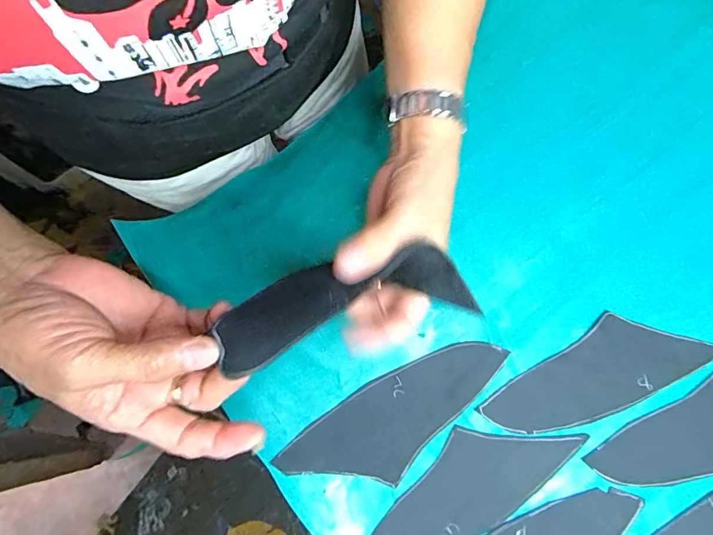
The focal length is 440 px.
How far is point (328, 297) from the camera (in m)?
0.239
